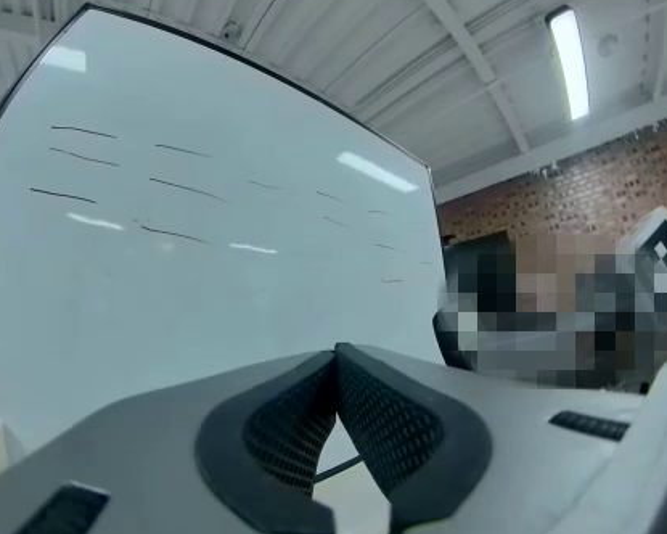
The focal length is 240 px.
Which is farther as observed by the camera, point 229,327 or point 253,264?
point 253,264

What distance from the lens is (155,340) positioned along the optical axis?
288mm

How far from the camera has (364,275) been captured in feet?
1.85

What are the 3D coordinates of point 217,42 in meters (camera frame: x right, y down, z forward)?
(-0.775, -1.455, 1.101)

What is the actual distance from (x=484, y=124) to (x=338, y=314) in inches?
99.23

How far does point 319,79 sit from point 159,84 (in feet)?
5.30

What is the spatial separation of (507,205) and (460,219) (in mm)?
561

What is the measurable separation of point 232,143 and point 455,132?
8.061 feet

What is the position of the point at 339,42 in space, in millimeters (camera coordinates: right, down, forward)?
(47, -1470, 1201)

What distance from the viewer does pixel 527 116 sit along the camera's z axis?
1.72 metres

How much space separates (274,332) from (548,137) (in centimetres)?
334.8

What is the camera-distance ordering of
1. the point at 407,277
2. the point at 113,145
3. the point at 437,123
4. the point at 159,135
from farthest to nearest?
the point at 437,123, the point at 407,277, the point at 159,135, the point at 113,145

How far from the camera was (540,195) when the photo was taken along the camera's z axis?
2053 millimetres

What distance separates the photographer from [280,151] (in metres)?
0.47

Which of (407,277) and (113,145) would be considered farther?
(407,277)

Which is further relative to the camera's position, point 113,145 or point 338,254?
point 338,254

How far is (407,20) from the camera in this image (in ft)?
3.38

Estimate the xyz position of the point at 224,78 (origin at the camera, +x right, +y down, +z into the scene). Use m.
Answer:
(-0.238, -0.399, 0.399)

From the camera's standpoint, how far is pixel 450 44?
3.834ft

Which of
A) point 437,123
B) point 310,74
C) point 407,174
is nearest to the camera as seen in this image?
point 407,174

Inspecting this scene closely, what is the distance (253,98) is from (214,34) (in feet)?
4.58

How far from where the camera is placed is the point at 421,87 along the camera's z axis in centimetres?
156.8

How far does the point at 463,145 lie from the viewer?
2244mm
